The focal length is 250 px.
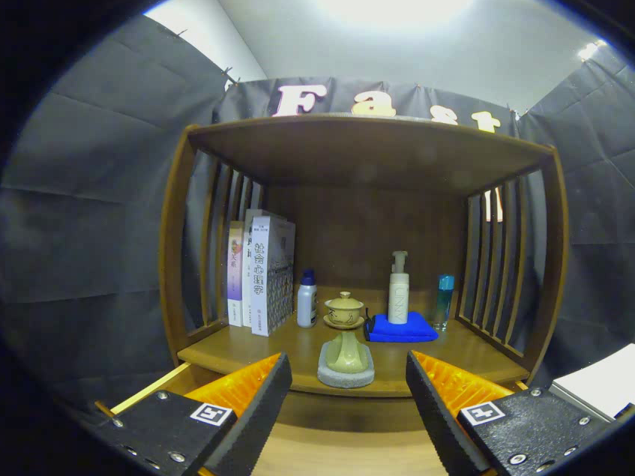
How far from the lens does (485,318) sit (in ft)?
1.263

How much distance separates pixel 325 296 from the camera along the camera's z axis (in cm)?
60.2

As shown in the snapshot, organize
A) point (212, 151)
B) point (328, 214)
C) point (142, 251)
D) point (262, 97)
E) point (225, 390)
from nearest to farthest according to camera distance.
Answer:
point (225, 390)
point (212, 151)
point (328, 214)
point (142, 251)
point (262, 97)

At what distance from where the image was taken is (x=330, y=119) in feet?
0.895

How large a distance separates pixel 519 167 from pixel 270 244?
1.515ft

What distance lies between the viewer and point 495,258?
38.2 cm

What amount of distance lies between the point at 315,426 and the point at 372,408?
110mm

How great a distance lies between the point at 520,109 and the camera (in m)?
1.045

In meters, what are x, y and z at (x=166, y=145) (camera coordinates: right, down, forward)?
(-0.672, -0.465, 0.847)

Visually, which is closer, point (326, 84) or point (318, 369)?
point (318, 369)

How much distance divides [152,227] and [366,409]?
94.8 centimetres

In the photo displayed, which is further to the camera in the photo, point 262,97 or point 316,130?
point 262,97

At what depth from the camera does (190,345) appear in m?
0.325

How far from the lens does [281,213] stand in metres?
0.632

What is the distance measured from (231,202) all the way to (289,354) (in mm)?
338

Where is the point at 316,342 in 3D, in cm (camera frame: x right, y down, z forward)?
(-0.6, 21.5, 40.7)

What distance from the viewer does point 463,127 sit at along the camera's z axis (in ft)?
0.793
